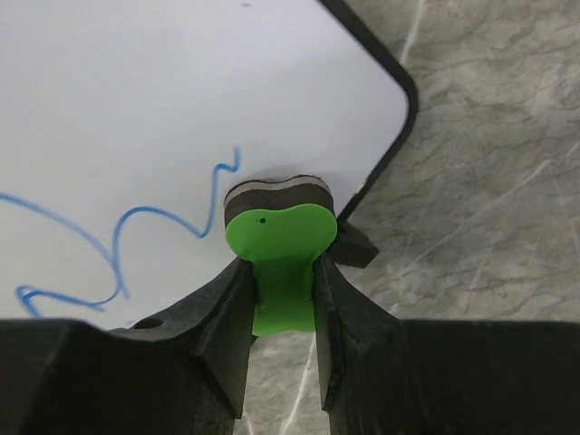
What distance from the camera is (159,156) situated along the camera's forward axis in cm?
13.0

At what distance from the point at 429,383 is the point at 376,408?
0.01 meters

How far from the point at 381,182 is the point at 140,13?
0.418 ft

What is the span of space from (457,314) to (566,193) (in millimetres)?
84

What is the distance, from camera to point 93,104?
0.12 m

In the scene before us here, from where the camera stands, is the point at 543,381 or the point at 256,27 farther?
the point at 256,27

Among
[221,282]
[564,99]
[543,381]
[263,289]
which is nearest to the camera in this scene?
[543,381]

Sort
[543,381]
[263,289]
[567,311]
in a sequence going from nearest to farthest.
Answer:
1. [543,381]
2. [263,289]
3. [567,311]

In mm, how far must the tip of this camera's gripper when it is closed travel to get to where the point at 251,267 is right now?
24

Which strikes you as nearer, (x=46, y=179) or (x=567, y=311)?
(x=46, y=179)

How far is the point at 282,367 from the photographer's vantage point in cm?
21.3

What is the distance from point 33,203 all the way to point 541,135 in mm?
220

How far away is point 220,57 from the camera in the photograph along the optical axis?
118 mm

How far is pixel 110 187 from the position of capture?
0.423 ft

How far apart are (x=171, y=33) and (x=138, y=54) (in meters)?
0.01

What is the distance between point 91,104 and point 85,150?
0.02 m

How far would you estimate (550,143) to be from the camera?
174 mm

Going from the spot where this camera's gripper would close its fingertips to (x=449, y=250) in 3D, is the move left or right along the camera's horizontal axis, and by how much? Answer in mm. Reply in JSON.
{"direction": "right", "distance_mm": 86}

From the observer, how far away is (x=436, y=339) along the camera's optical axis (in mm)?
33

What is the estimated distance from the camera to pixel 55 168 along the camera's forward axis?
119mm

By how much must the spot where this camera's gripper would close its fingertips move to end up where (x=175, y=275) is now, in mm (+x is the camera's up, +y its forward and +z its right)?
(-7, 1, -46)

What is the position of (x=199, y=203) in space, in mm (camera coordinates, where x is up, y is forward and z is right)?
(5, 142, -39)

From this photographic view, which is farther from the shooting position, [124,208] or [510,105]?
[510,105]

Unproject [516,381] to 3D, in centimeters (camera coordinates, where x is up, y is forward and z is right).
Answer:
(-1.5, 3.1, 1.9)

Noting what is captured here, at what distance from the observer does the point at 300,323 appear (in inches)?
5.83

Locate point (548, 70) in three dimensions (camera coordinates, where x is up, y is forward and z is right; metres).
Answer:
(0.069, 0.167, 0.119)

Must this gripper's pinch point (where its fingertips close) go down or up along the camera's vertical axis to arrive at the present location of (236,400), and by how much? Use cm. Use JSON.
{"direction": "down", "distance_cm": 3.2}
